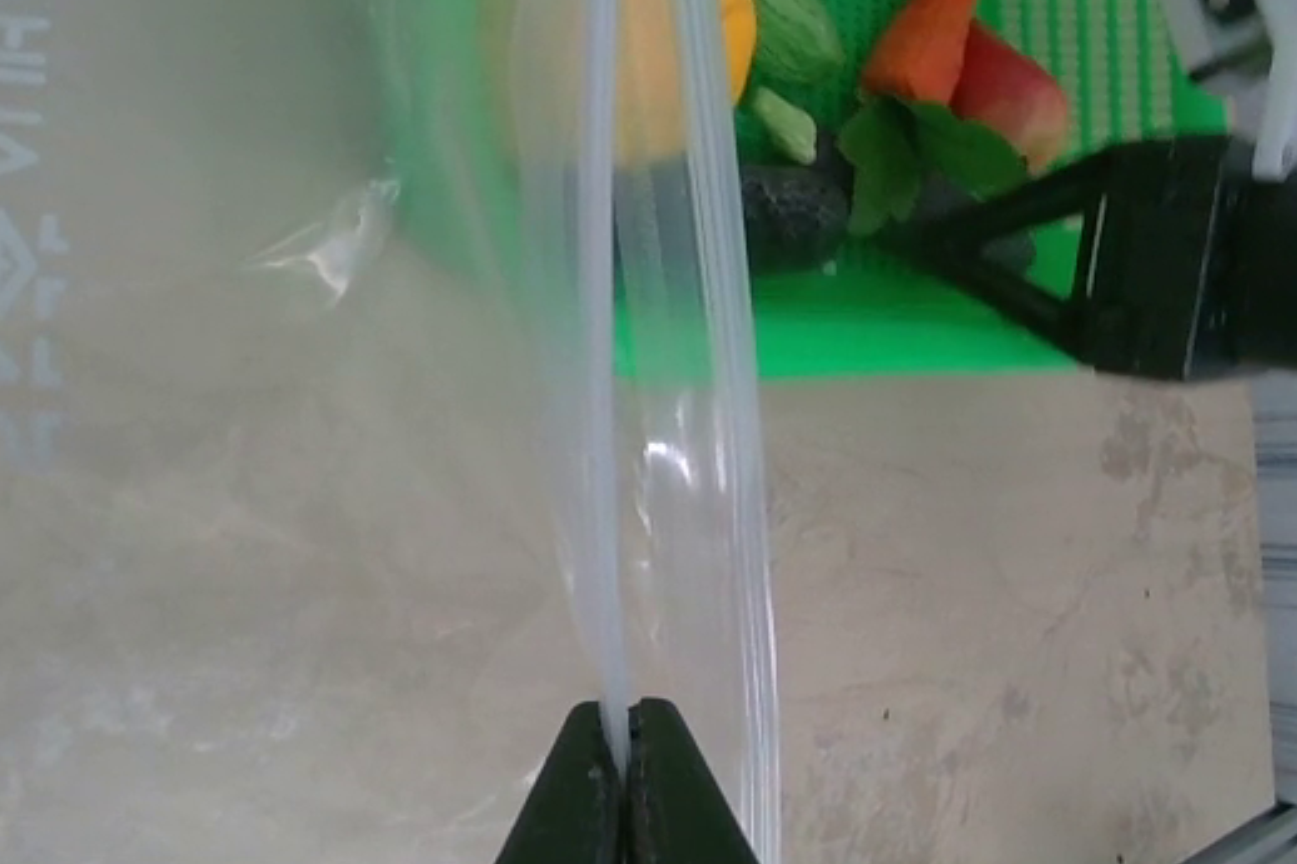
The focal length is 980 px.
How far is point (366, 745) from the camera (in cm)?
27.4
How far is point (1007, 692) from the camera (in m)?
0.468
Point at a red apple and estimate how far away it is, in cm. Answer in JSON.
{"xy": [1007, 91], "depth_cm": 38.1}
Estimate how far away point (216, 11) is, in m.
0.259
